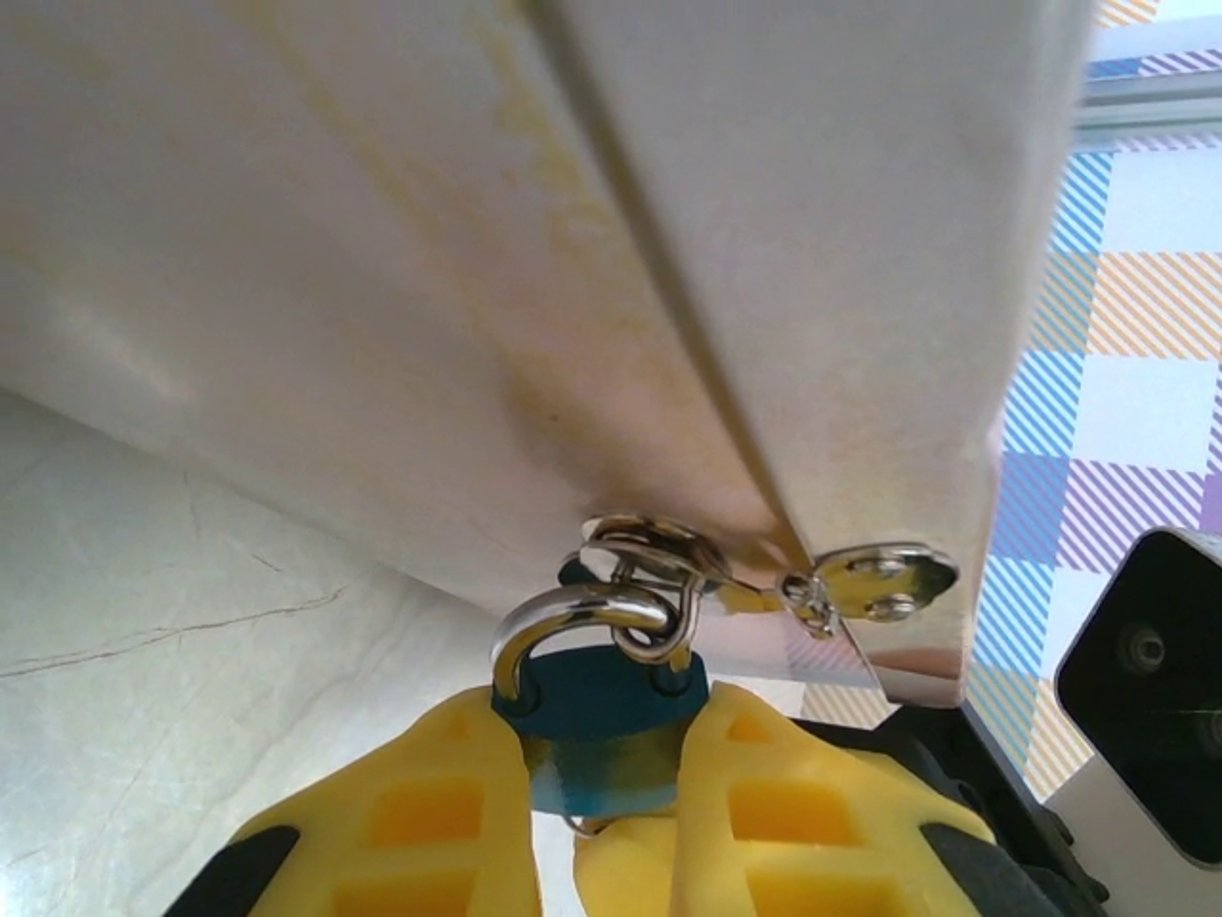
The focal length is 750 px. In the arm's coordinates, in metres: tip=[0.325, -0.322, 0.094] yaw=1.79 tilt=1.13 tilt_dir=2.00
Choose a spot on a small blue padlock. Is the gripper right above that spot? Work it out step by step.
Small blue padlock: at (600, 717)
Where the gripper would land: (211, 626)
Error right in the image ≈ -0.007 m, ignoring height (the point only appears right of the landing spot because of the viewpoint)
Error up in the image ≈ 0.009 m, ignoring height (the point only appears below the landing spot because of the viewpoint)
Image right, in the arm's axes = (cos(yaw), sin(yaw)) = (cos(1.79), sin(1.79)) = (-0.217, 0.976)
Image up, in the arm's axes = (-sin(yaw), cos(yaw)) = (-0.976, -0.217)
Move = error right × image right + error up × image up = -0.007 × (-0.217, 0.976) + 0.009 × (-0.976, -0.217) = (-0.007, -0.009) m
New position = tip + move = (0.325, -0.322) + (-0.007, -0.009) = (0.318, -0.331) m
Distance to move = √((-0.007)² + (-0.009)²) = 0.011 m
Lined up (within 0.02 m)? 0.011 < 0.02, so yes
